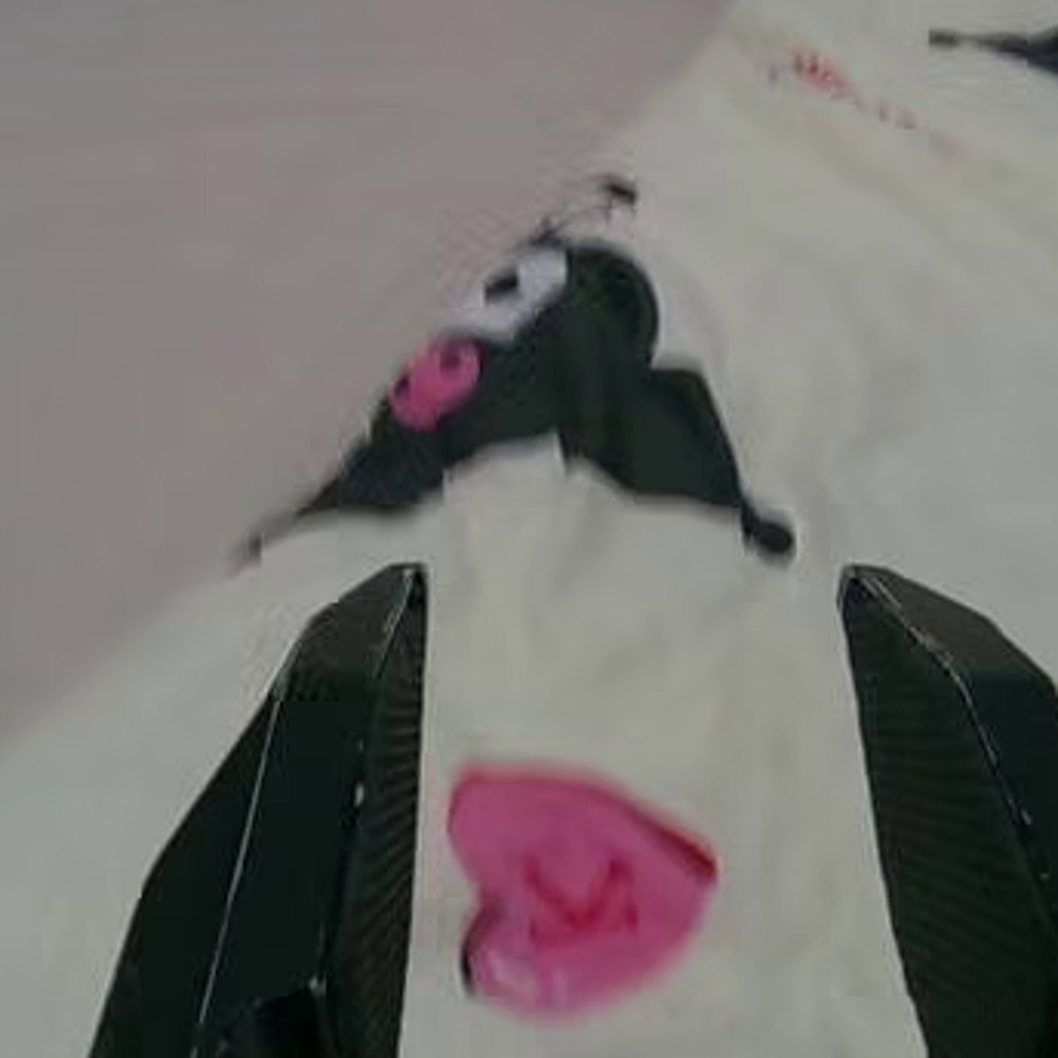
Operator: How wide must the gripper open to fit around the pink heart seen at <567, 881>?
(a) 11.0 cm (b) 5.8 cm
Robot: (b) 5.8 cm
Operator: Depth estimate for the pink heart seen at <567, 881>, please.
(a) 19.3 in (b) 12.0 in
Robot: (b) 12.0 in
